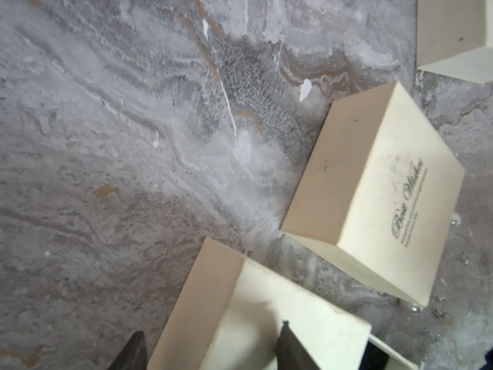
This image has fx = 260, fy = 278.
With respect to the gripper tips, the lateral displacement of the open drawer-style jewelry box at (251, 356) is 0.014 m right.
